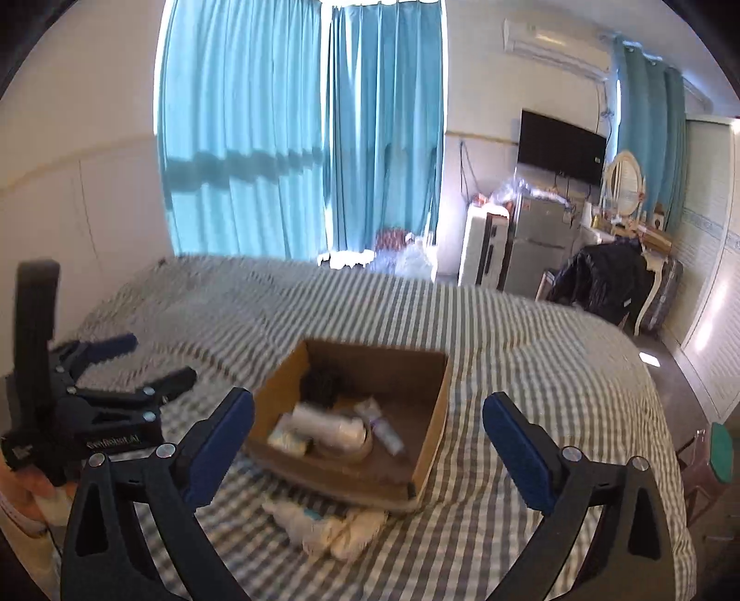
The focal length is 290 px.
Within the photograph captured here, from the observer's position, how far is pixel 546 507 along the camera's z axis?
0.056 meters

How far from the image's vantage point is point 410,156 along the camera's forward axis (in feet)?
6.663

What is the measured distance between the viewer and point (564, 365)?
0.427 meters

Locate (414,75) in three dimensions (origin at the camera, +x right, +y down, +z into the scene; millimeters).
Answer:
(345, -1824, 1627)

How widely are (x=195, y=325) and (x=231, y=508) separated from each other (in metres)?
0.375

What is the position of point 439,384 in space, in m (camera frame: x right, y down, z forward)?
(0.096, 0.102, 0.378)

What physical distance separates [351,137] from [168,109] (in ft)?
5.246

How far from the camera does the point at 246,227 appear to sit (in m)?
1.366

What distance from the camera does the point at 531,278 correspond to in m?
1.749

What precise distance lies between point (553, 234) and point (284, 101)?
1.923 meters

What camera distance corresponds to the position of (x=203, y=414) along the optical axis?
1.144 ft

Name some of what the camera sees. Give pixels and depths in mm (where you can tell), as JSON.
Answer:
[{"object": "small tube", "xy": [386, 432], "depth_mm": 360}, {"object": "white bottle", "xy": [328, 422], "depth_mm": 341}, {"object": "dark coat", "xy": [601, 278], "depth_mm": 935}, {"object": "open cardboard box", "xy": [434, 421]}, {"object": "black cup", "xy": [323, 383], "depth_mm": 399}, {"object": "fridge", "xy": [536, 240], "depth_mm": 1621}]

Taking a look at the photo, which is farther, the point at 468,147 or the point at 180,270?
the point at 468,147

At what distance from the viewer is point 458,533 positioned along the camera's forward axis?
0.736 feet

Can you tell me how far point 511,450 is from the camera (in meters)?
0.085

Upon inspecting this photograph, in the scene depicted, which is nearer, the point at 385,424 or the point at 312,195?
the point at 385,424

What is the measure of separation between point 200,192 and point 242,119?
18.08 inches

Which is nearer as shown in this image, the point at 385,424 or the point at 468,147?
the point at 385,424
